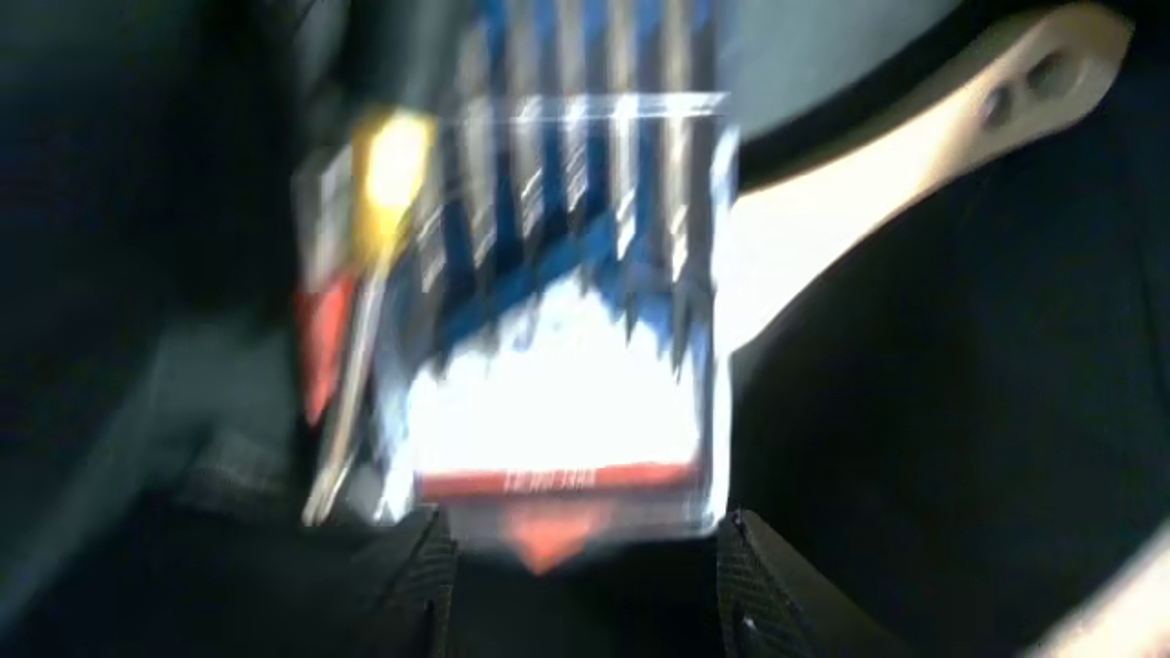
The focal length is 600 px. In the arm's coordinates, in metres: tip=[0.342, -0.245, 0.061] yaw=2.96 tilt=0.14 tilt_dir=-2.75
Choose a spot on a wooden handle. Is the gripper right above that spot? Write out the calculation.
Wooden handle: pixel (1021, 84)
Where the gripper would land: (564, 415)
Error right in the image ≈ 0.100 m
Error up in the image ≈ 0.070 m
Image right, in the arm's axes = (cos(yaw), sin(yaw)) = (cos(2.96), sin(2.96)) = (-0.984, 0.181)
Image up, in the arm's axes = (-sin(yaw), cos(yaw)) = (-0.181, -0.984)
Move = error right × image right + error up × image up = 0.100 × (-0.984, 0.181) + 0.070 × (-0.181, -0.984) = (-0.111, -0.051) m
Goal = tip + move = (0.342, -0.245) + (-0.111, -0.051) = (0.231, -0.296) m
Length of the move = √((-0.111)² + (-0.051)²) = 0.122 m
Lined up (within 0.02 m)? 0.122 ≥ 0.02, so no
